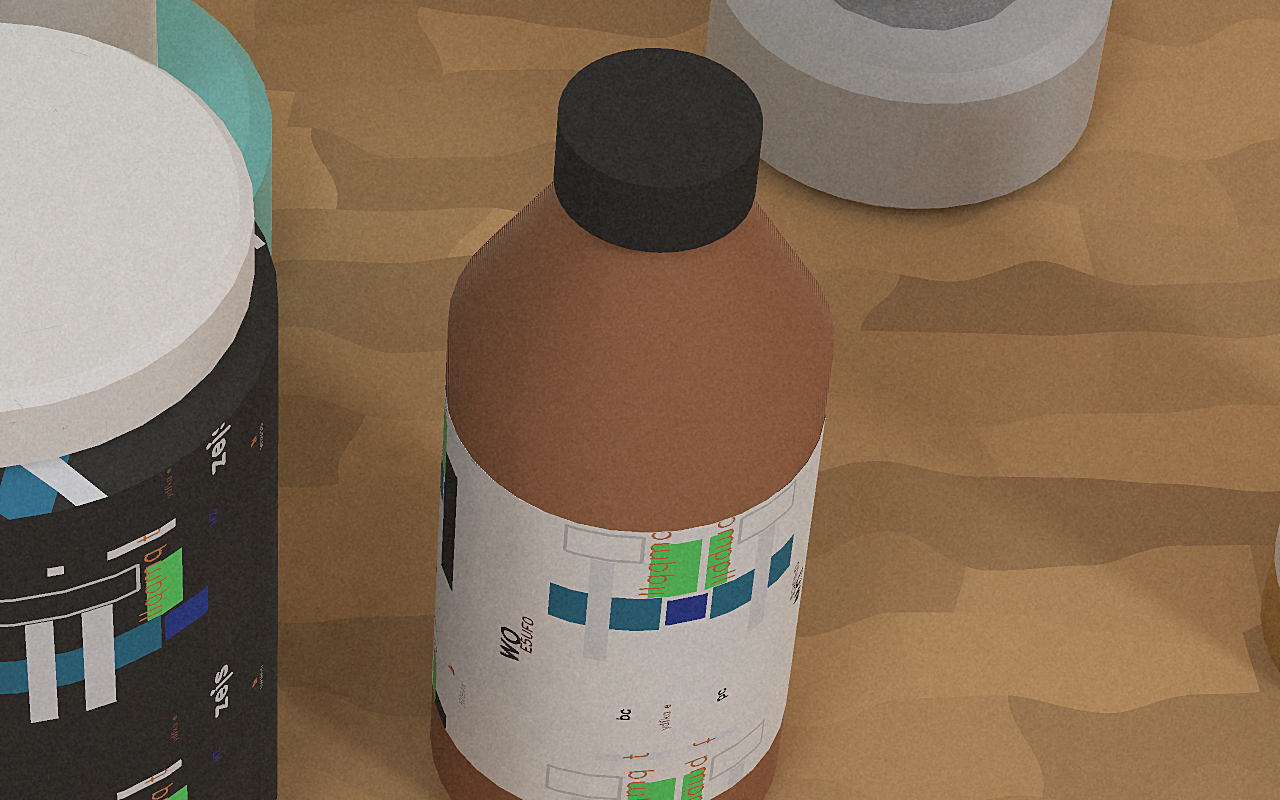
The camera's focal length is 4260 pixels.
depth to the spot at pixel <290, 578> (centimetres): 74
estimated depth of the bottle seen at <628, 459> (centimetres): 63
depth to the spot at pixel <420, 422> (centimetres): 77
